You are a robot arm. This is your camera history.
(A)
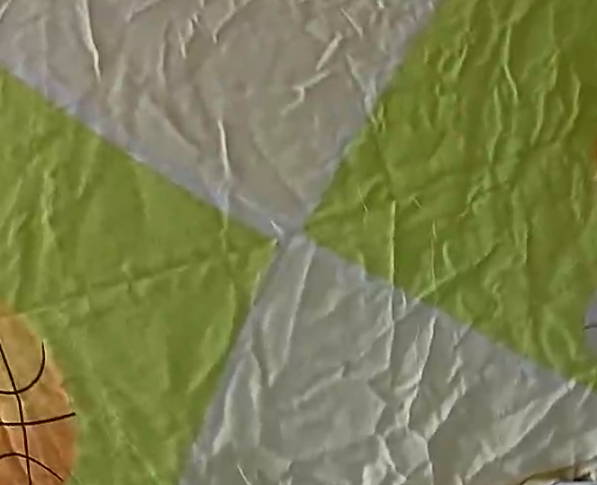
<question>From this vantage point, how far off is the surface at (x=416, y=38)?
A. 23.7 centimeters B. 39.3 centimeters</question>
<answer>B. 39.3 centimeters</answer>
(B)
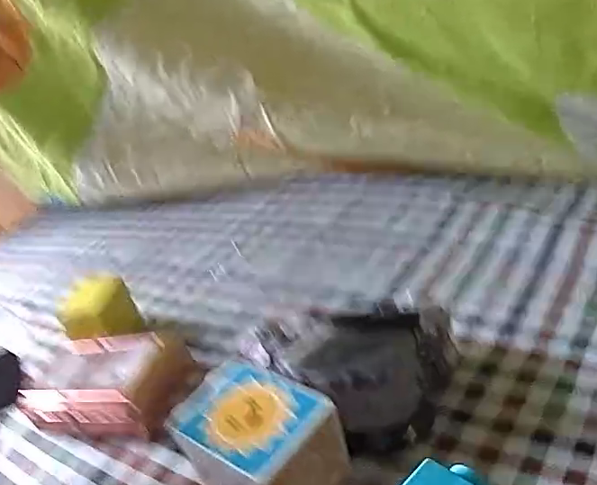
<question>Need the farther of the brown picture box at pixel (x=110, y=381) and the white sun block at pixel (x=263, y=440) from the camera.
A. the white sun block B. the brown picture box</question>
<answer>B. the brown picture box</answer>
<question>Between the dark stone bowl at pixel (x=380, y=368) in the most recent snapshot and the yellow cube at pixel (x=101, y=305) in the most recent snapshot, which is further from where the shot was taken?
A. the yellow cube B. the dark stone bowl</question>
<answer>A. the yellow cube</answer>
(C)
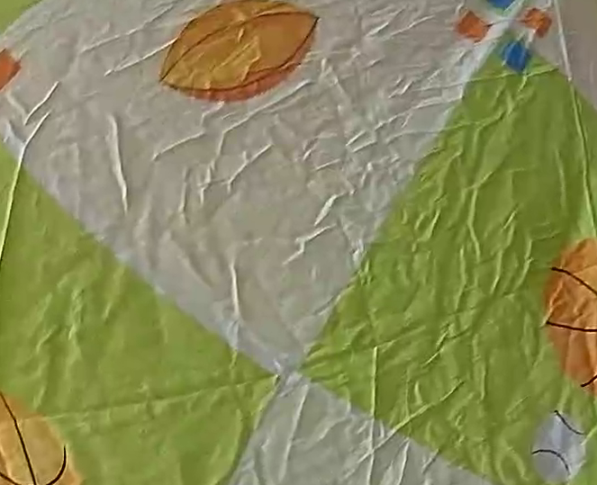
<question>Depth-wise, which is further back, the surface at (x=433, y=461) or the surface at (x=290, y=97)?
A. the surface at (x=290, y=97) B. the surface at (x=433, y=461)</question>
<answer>A. the surface at (x=290, y=97)</answer>
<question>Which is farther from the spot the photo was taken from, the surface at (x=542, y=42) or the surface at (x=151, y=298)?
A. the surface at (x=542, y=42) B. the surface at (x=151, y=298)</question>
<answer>A. the surface at (x=542, y=42)</answer>
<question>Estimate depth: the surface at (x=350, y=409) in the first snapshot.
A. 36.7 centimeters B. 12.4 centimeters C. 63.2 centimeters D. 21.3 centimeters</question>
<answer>A. 36.7 centimeters</answer>
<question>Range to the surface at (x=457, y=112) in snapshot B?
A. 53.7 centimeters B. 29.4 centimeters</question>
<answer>B. 29.4 centimeters</answer>
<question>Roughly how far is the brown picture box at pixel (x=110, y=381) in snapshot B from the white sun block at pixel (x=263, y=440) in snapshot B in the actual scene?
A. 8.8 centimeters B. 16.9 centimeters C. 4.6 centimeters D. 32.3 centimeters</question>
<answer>A. 8.8 centimeters</answer>
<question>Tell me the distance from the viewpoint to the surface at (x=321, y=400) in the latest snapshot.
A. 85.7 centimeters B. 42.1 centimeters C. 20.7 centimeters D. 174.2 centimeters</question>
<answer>B. 42.1 centimeters</answer>
